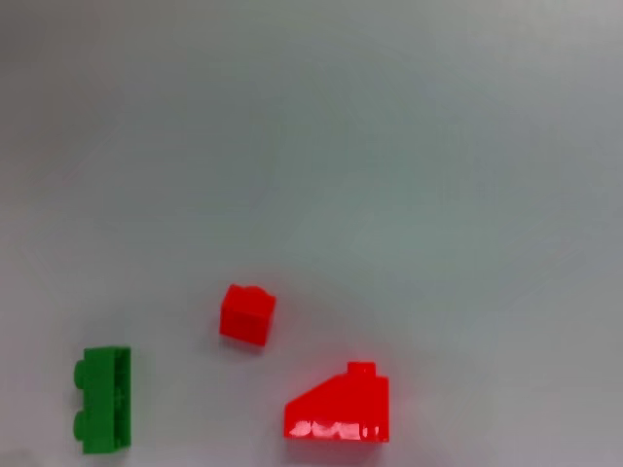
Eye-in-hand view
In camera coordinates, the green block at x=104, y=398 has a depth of 181 mm.
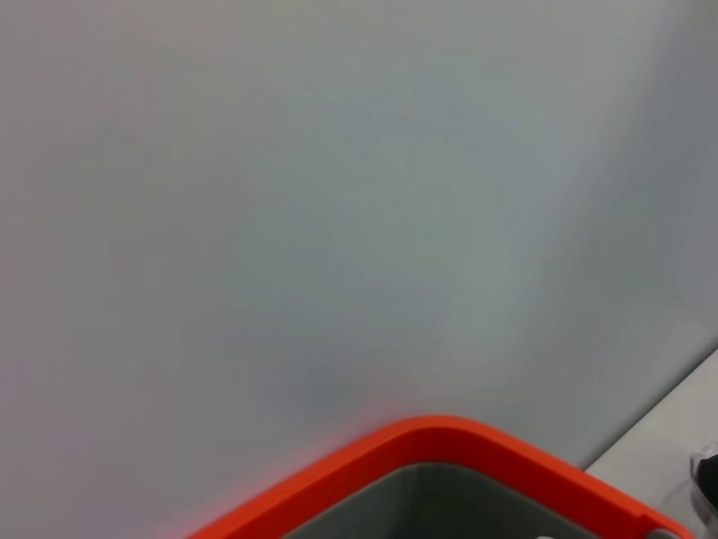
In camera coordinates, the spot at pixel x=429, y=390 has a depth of 368 mm.
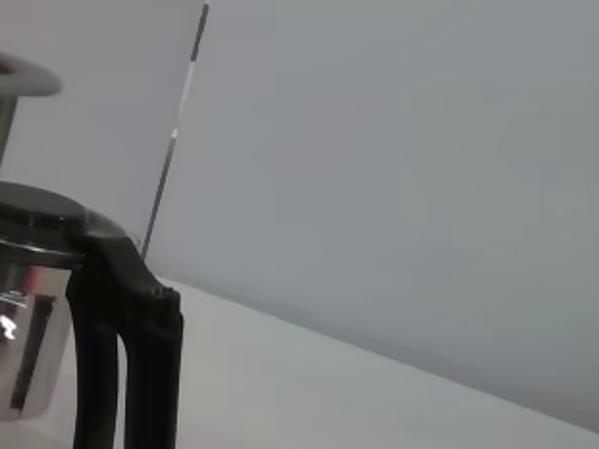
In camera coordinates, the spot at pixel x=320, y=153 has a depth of 856 mm.
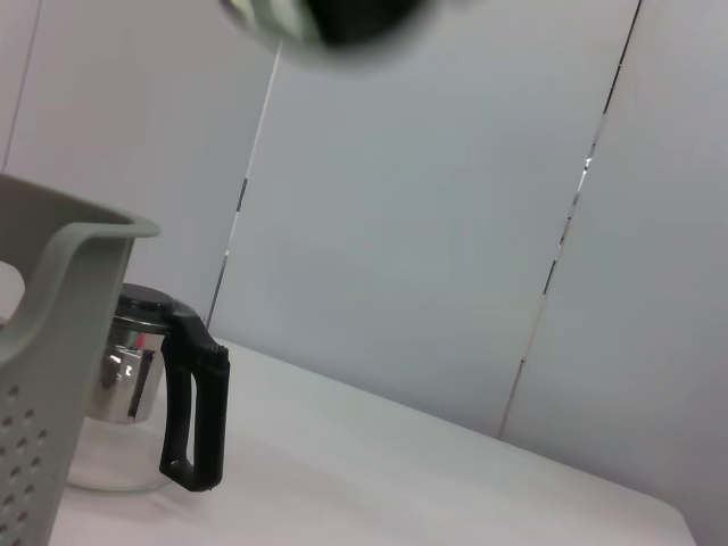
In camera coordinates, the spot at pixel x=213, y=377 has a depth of 431 mm.
